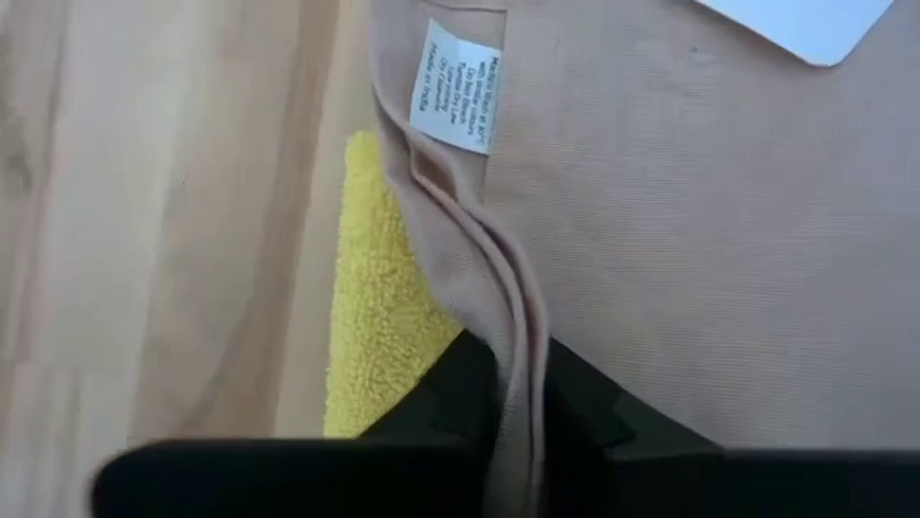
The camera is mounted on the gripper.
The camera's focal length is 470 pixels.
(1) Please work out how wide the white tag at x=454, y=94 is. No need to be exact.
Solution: Probably around 2 cm.
